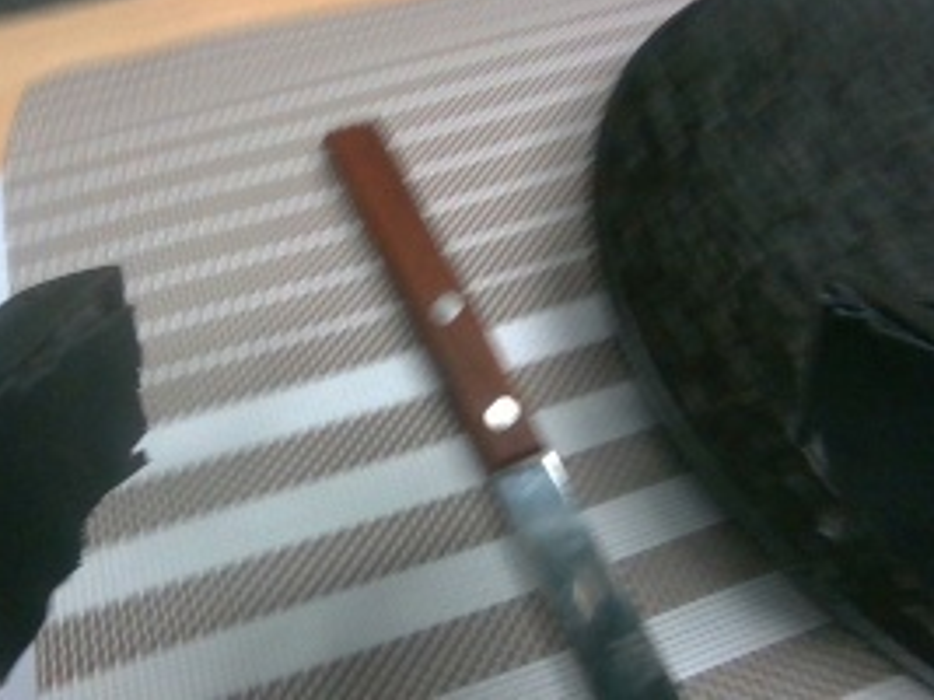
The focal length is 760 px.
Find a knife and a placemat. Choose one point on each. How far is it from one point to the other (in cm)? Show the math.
Knife: pixel (613, 652), depth ≈ 13.5 cm
Placemat: pixel (306, 568), depth ≈ 14.8 cm
Offset in the image plane ≈ 5.7 cm
Depth offset = 14.8 − 13.5 = 1.3 cm
Total distance = √(offset in the image plane² + depth offset²) = √(5.7² + 1.3²) = 5.8 cm
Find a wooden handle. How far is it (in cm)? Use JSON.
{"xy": [442, 316], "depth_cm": 16.6}
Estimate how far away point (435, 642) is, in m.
0.140
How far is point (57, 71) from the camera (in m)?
0.254
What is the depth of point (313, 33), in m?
0.251
